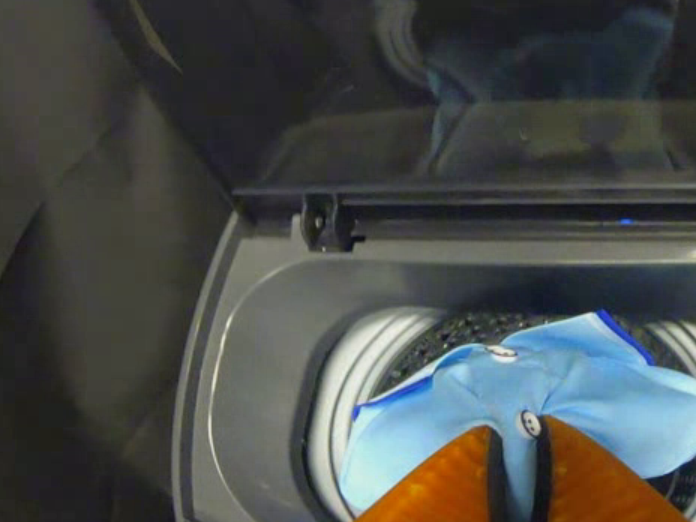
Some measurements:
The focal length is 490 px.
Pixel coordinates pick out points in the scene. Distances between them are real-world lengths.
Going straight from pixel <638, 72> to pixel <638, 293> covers 13.5 centimeters.
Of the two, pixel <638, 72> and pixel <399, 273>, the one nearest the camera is pixel <638, 72>.
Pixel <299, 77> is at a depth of 21.0 centimeters.
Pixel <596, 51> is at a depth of 15.0 centimeters.
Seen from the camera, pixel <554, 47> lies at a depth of 15.5 centimeters.
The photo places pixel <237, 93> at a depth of 23.0 centimeters.
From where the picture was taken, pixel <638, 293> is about 22.2 centimeters away.
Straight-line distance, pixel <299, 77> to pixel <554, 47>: 11.3 centimeters.
